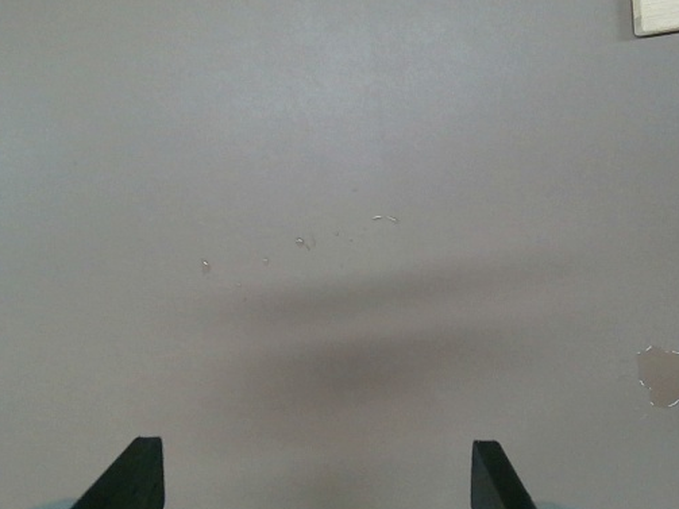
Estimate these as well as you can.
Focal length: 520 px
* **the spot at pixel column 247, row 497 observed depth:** 59.5 cm
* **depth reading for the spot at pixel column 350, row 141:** 52.3 cm
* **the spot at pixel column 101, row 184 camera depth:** 54.5 cm
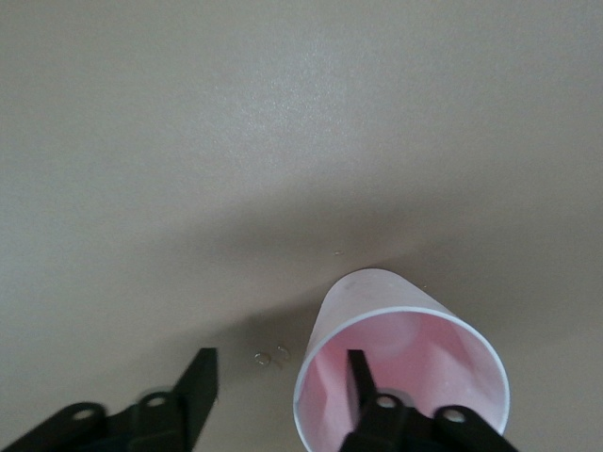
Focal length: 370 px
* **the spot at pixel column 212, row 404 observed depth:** 15.4 cm
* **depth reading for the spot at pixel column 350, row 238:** 20.2 cm
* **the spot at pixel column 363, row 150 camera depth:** 19.4 cm
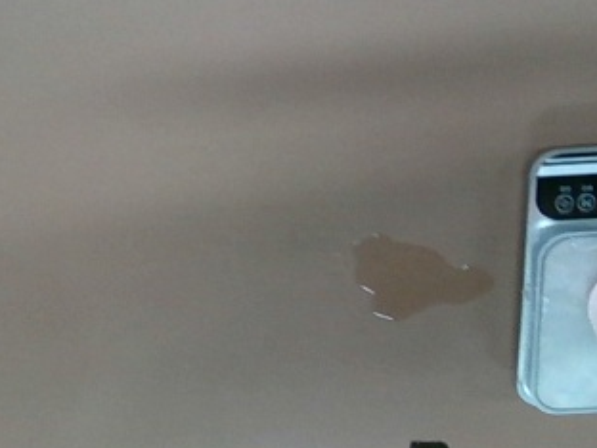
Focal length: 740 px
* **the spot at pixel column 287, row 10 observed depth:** 47.1 cm
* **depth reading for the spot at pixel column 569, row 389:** 55.7 cm
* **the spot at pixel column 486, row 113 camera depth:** 50.5 cm
